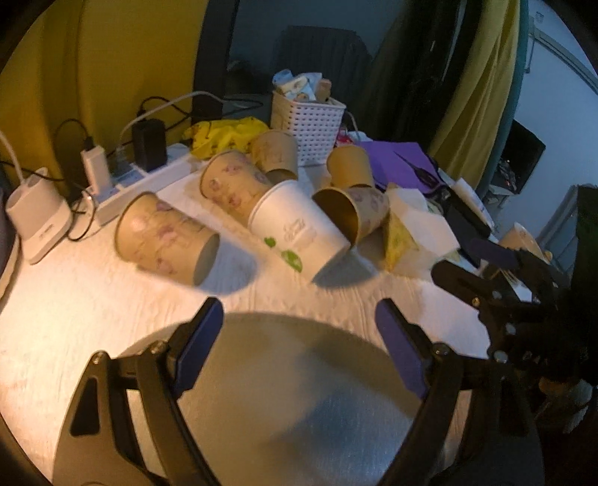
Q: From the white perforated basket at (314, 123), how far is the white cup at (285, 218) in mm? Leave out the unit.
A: 209
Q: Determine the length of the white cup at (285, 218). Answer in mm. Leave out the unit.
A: 85
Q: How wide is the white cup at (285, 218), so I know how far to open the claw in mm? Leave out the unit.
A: 56
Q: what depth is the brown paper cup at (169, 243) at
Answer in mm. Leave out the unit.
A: 161
